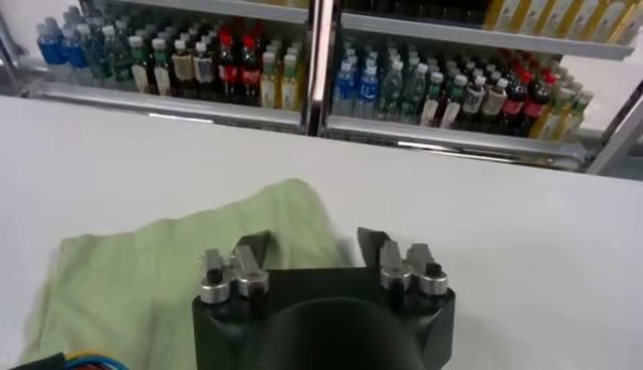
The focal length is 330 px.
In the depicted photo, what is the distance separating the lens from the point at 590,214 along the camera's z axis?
26.4 centimetres

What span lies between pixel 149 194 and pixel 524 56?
1.35m

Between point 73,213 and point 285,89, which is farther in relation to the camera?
point 285,89

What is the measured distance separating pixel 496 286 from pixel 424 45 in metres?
1.20

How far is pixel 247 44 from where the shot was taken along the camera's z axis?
41.96 inches

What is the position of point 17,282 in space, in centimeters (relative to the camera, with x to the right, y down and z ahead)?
(-16.3, 5.0, 17.3)

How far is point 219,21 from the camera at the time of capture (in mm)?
1206

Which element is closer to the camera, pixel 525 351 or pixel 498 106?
pixel 525 351

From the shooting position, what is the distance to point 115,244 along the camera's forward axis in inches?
7.73

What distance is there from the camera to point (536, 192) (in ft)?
0.91

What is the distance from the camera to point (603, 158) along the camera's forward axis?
1.00m

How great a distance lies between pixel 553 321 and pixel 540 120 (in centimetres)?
115.1

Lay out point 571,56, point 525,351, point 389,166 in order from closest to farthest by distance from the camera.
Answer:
point 525,351 → point 389,166 → point 571,56

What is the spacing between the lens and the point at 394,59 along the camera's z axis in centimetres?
108.9

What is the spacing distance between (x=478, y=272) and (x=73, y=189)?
277 mm

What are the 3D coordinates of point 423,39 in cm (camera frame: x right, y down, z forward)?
(36.4, -54.3, 121.4)

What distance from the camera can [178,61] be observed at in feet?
3.57

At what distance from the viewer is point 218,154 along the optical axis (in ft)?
0.88

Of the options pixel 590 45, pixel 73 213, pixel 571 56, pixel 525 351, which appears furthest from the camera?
pixel 571 56

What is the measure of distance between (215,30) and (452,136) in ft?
3.01

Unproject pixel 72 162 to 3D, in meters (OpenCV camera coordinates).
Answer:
(-0.189, -0.018, 0.243)

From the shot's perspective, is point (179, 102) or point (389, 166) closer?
point (389, 166)

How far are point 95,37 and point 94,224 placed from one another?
1169mm
